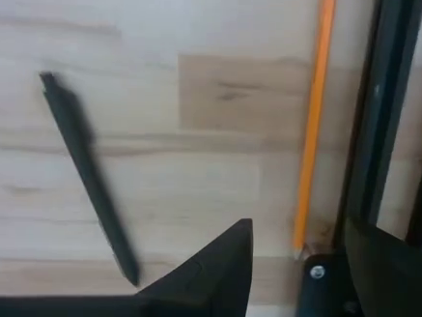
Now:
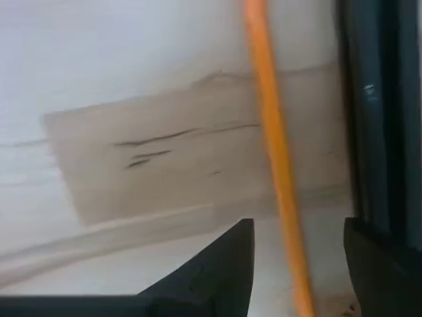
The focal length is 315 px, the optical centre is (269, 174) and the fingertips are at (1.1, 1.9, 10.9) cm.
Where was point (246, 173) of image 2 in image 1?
[289, 122]
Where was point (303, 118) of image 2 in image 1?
[332, 98]
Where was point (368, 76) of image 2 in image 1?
[378, 82]
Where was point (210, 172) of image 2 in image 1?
[268, 115]
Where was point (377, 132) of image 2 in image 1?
[374, 116]
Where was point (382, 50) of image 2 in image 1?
[389, 70]
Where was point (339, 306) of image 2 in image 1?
[320, 227]
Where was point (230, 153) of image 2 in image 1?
[283, 107]
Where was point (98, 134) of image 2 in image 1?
[210, 74]
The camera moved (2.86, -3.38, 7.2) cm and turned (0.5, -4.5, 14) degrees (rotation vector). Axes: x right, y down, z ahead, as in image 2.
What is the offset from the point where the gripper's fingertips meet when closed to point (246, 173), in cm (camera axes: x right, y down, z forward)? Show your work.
In image 1: (289, 122)
Lens distortion: small
Corrected for the turn = (289, 122) rotated by (-0.5, 4.5, -14) degrees = (301, 118)
Disparity in x = 301 - 246 = 55 px
Pixels from centre = 301 - 269 = 32 px
Depth = (focal length · move right - pixels from centre · move ahead) / disparity = (315 · 2.86 - 32 · 7.2) / 55 = (900.9 - 230.4) / 55 = 670.5 / 55 = 12.2 cm
Right of the camera = (x - centre x) · depth / focal length = (246 - 269) · 12.2 / 315 = -0.9 cm
Down from the camera = (y - centre y) · depth / focal length = (173 - 174) · 12.2 / 315 = 0.0 cm
Offset = (right, down, depth) - fingertips = (-0.9, 0.0, 12.2) - (1.1, 1.9, 10.9) = (-2.0, -1.9, 1.3) cm
Between the fingers? no
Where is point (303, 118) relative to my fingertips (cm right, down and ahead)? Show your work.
In image 1: (332, 98)
Lens distortion: small
Corrected for the turn = (332, 98) rotated by (-0.5, 4.5, -14) degrees = (337, 83)
Disparity in y = 83 - 118 = -35 px
Pixels from centre = 83 - 174 = -91 px
Depth = (focal length · move down - pixels from centre · move ahead) / disparity = (315 · (-3.38) - (-91) · 7.2) / (-35) = (-1064.7 - (-655.2)) / (-35) = -409.5 / (-35) = 11.7 cm
Right of the camera = (x - centre x) · depth / focal length = (303 - 269) · 11.7 / 315 = 1.3 cm
Down from the camera = (y - centre y) · depth / focal length = (118 - 174) · 11.7 / 315 = -2.1 cm
Offset = (right, down, depth) - fingertips = (1.3, -2.1, 11.7) - (1.1, 1.9, 10.9) = (0.2, -4.0, 0.8) cm
Between the fingers? no
